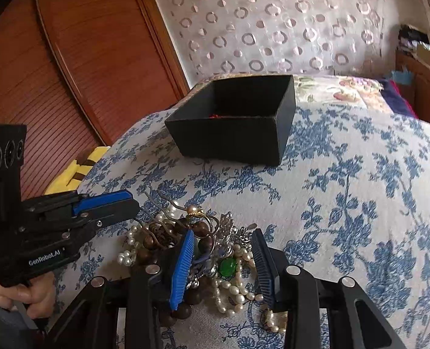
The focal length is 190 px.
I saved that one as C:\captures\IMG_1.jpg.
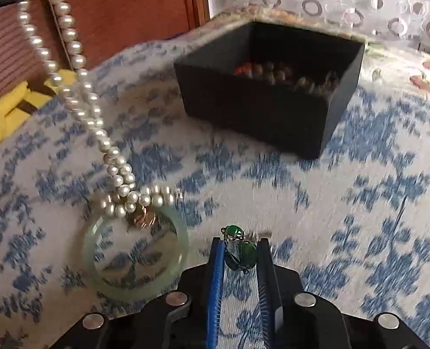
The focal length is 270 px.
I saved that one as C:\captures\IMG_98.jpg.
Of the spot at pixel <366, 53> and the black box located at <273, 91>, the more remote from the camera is the spot at pixel <366, 53>.
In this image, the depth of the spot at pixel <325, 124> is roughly 6.4 in.
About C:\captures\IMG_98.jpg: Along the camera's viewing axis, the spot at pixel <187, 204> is 7.1 in out.
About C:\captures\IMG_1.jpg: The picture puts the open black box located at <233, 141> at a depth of 7.2 in.
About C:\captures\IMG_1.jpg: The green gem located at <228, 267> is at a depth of 4.7 in.
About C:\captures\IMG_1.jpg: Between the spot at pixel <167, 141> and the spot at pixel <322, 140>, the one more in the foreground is the spot at pixel <322, 140>.
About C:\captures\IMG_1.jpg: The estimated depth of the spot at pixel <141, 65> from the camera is 38.7 in.
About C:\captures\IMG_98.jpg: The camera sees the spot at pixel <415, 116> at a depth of 8.3 in.
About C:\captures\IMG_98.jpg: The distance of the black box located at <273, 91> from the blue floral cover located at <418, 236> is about 5.3 in.
